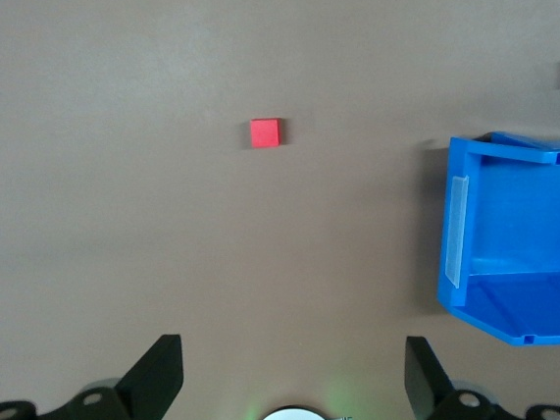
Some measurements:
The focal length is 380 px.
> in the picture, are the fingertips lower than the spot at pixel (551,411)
No.
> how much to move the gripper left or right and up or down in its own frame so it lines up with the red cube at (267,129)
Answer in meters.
Left 0.055 m, up 0.148 m.
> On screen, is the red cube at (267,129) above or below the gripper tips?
Above.
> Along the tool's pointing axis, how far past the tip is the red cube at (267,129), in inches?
Around 13.7 in.
